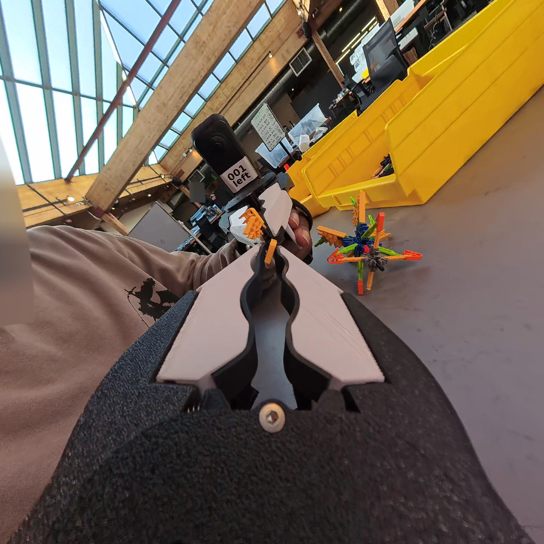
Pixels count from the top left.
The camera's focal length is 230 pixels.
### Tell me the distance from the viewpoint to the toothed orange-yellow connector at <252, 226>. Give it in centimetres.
14.9 centimetres

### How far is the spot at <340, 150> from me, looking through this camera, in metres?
0.421 metres

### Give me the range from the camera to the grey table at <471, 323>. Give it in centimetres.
14.2 centimetres

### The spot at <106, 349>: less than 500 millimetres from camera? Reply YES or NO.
YES

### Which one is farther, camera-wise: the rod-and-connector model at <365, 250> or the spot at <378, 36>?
the spot at <378, 36>

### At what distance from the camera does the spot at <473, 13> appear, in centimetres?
419.6 centimetres

